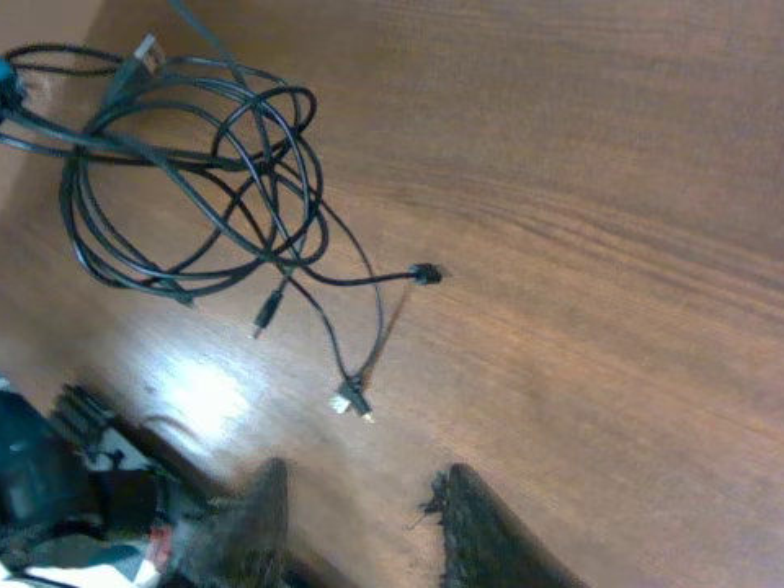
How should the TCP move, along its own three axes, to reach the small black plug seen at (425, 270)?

0.043 m to the right, 0.096 m down, 0.341 m forward

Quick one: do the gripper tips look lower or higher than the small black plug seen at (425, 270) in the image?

lower

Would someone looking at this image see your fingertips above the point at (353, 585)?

yes

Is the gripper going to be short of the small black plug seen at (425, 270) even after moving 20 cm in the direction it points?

yes

